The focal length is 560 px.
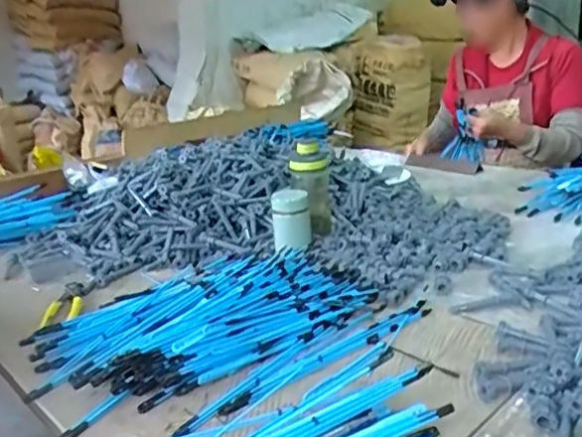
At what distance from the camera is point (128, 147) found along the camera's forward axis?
1.610m

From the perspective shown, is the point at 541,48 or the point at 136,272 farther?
the point at 541,48

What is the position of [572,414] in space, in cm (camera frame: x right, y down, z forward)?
(26.8, 18.7, 53.4)

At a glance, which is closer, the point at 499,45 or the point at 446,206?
the point at 446,206

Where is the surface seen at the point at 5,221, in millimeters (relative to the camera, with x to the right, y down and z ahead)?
(-570, 7, 1121)

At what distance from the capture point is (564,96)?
60.50 inches

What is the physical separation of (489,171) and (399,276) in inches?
27.09

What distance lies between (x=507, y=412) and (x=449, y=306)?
22.7 centimetres

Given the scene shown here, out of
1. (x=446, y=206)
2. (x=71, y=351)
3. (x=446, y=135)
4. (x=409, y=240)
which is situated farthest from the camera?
(x=446, y=135)

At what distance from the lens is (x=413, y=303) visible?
0.794 meters

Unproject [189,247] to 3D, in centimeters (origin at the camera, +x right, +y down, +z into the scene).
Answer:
(-18.4, 5.3, 101.5)

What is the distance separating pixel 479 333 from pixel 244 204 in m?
0.529

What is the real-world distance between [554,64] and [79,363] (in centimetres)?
140.8

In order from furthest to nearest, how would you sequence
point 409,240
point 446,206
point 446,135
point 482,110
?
1. point 446,135
2. point 482,110
3. point 446,206
4. point 409,240

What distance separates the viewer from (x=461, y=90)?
1693 millimetres

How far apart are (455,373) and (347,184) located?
1.900ft

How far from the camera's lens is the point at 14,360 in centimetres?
70.5

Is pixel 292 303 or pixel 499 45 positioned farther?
pixel 499 45

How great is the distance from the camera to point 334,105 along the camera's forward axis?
8.610ft

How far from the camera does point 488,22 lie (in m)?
1.611

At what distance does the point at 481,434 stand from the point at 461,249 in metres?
0.425

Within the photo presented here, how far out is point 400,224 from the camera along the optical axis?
0.998 m

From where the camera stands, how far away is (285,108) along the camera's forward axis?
2.656 meters
